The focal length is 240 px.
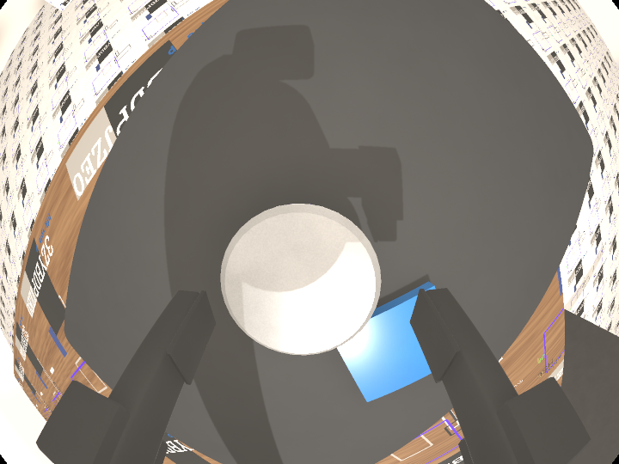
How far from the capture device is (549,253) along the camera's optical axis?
5.73 inches

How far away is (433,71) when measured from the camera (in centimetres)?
13.1

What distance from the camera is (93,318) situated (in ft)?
0.525

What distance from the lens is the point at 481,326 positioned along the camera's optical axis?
0.505 ft

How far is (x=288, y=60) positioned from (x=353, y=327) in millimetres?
173

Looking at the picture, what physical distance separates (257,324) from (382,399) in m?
0.139

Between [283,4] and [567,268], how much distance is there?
1.684 metres

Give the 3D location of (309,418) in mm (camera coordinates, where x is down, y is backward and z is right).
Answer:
(166, -166, 0)

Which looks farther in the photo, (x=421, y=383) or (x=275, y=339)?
(x=421, y=383)

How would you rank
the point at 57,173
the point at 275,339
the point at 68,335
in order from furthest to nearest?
the point at 68,335, the point at 57,173, the point at 275,339

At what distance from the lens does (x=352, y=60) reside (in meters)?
0.132

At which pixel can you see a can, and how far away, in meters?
[300, 279], 0.114 meters

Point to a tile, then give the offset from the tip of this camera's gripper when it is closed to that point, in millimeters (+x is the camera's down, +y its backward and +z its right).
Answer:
(387,349), offset (48, -48, 53)

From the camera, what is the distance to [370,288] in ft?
0.374

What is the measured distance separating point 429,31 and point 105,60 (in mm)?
1484

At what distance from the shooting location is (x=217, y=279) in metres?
0.151

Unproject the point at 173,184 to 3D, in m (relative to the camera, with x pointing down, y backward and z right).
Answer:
(-0.033, -0.144, -0.095)

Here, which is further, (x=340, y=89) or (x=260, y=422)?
(x=260, y=422)

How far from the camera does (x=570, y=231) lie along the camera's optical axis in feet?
0.467
